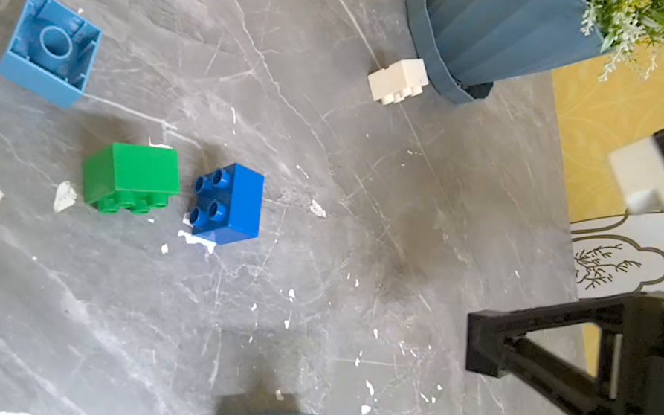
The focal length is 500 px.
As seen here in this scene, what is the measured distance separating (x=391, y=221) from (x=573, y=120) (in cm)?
52.2

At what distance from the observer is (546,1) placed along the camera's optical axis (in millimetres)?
410

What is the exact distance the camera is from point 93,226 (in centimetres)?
21.0

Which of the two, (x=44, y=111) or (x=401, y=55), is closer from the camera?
(x=44, y=111)

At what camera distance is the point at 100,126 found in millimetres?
221

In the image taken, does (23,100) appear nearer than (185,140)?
Yes

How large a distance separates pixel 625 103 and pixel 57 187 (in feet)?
2.540

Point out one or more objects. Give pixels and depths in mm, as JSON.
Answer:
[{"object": "light-blue square brick", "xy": [50, 45], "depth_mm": 194}, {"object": "white brick", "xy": [397, 82], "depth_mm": 391}, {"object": "blue brick", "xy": [226, 204], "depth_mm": 238}, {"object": "small green brick", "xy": [131, 175], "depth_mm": 197}]

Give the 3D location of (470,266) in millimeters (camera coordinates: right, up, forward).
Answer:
(121, -51, 484)

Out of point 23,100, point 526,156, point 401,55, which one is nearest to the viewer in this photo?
point 23,100

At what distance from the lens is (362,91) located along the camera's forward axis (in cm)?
39.7

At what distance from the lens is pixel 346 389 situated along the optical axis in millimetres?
325

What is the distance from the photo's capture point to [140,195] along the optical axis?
0.203 metres

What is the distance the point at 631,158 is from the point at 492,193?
12.39 inches

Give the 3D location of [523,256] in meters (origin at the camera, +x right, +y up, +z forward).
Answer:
(0.198, -0.051, 0.580)

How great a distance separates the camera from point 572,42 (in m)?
0.425

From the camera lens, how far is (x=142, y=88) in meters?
0.243

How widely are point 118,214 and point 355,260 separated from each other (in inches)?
7.01
